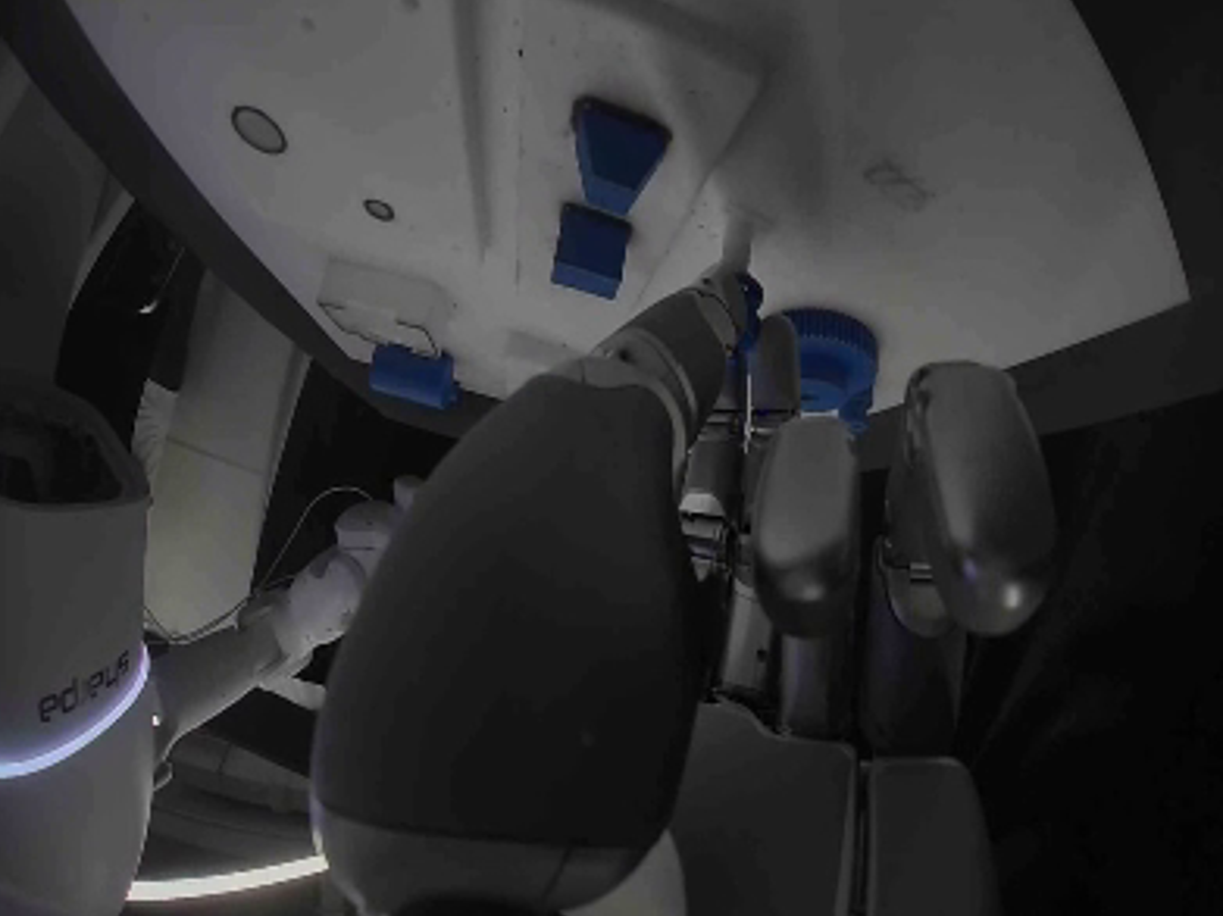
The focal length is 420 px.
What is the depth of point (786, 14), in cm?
6.5
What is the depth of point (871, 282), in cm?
13.3
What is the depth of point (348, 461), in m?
1.34
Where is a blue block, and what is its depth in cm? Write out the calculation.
Position in the image: (617, 151)
Endpoints: (593, 203), (625, 115)
Size in the image = √((625 − 593)² + (203 − 115)²) = 94 px
Real size ≈ 2.0 cm
Depth = focal length × real size / size in the image = 420 × 2.0 / 94 = 8.9 cm
